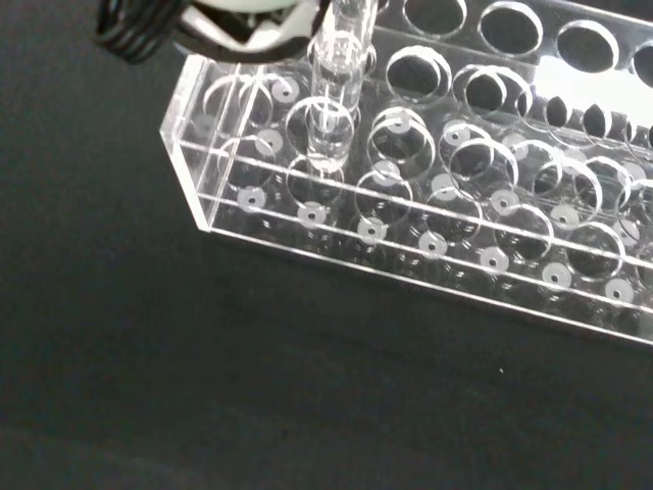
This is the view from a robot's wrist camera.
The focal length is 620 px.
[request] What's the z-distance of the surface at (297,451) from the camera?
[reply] 21.6 centimetres
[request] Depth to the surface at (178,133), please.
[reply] 17.1 centimetres
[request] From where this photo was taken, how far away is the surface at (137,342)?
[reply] 22.4 centimetres
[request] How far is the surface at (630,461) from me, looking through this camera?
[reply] 22.2 centimetres
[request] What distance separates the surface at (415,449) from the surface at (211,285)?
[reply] 9.4 centimetres
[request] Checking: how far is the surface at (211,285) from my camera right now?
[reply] 23.3 centimetres
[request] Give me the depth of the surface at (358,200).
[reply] 23.8 centimetres
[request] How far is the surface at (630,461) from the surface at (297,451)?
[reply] 11.8 centimetres
